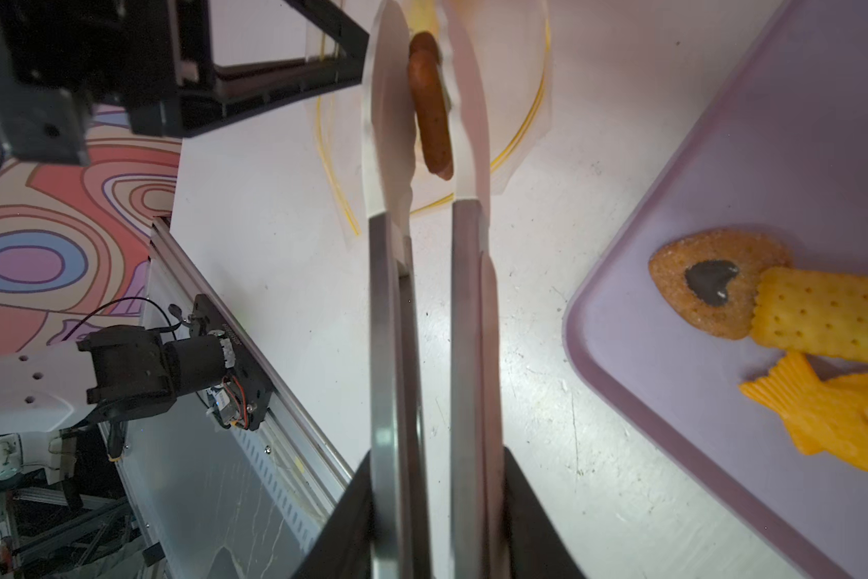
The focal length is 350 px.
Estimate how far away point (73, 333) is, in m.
0.589
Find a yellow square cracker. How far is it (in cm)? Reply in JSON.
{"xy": [834, 314], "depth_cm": 14.8}
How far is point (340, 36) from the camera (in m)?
0.149
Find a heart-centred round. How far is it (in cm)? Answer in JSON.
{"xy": [712, 282], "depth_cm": 17.3}
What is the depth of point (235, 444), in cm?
46.0
